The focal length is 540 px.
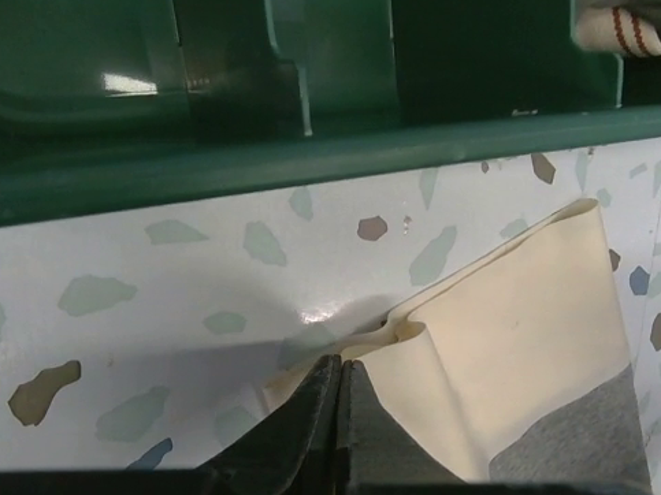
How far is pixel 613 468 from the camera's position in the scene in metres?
0.227

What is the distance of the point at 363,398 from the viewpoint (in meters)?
0.107

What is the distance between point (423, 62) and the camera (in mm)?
140

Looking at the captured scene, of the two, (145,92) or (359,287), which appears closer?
(145,92)

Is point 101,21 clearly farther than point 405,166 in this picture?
Yes

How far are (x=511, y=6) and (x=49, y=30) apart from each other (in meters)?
0.099

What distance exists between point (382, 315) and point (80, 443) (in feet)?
0.305

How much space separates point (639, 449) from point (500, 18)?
217mm

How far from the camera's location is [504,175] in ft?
0.600

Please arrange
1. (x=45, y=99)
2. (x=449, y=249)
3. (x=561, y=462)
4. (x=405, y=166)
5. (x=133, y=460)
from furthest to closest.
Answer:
(x=561, y=462), (x=449, y=249), (x=133, y=460), (x=45, y=99), (x=405, y=166)

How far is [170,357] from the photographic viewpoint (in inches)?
5.78

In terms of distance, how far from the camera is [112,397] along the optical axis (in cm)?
14.2

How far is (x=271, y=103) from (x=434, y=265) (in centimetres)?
11.1

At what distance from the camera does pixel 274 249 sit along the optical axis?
15.4 centimetres

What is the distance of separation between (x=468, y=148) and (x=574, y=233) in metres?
0.148

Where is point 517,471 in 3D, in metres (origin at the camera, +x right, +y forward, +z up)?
(0.075, 0.203, -0.090)

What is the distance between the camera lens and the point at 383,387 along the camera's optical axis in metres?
0.164

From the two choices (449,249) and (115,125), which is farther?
(449,249)

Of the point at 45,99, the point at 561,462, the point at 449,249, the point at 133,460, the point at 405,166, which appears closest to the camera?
the point at 405,166

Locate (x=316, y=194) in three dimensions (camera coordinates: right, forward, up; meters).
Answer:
(-0.004, 0.157, 0.015)

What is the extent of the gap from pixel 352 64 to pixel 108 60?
0.203 feet

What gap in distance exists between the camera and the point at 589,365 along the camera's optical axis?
0.213 meters

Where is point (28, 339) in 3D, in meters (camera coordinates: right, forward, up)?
(-0.073, 0.133, -0.023)
